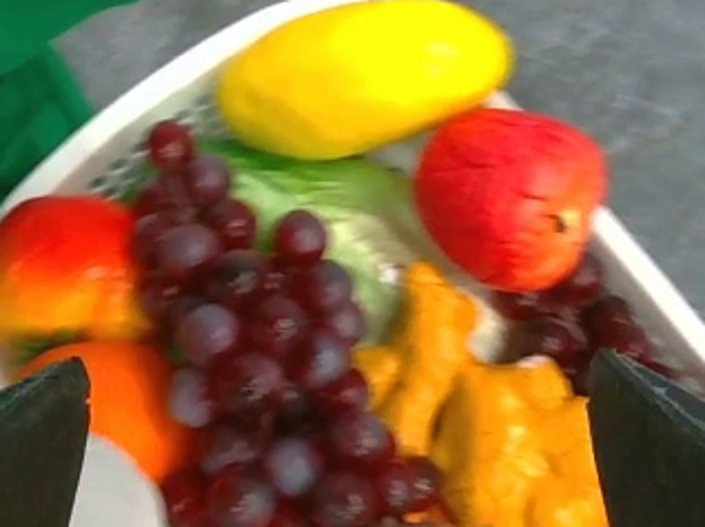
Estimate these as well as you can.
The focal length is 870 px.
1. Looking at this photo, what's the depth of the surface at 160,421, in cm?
About 29.0 cm from the camera.
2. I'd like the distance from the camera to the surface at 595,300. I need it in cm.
Looks like 35.6 cm.
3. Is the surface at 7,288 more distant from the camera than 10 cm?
Yes.
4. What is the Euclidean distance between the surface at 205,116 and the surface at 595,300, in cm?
I get 18.5 cm.
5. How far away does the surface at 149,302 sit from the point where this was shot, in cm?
It's roughly 29.9 cm from the lens.
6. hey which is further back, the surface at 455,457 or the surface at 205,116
The surface at 205,116 is the farther one.
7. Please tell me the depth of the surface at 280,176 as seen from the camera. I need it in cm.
Looks like 35.6 cm.
